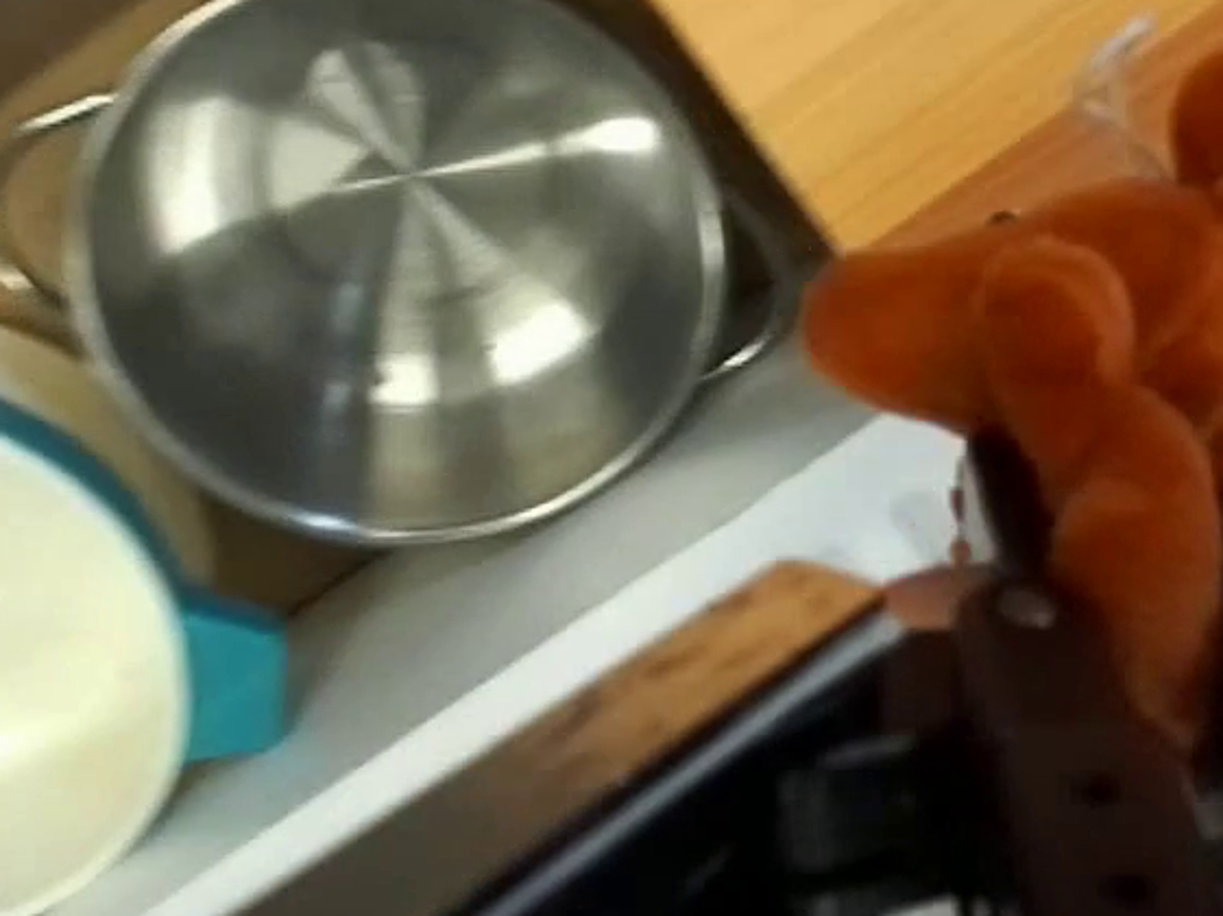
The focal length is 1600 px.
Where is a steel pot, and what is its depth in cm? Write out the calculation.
Position in the image: (402, 238)
Edge pixels: (66, 252), (727, 252)
Size in the image = 727 - 66 = 661 px
Actual size ≈ 12.3 cm
Depth = focal length * actual size / size in the image = 1600 * 12.3 / 661 = 29.8 cm
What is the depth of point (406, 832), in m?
0.103
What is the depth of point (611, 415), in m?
0.333
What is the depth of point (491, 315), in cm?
33.4
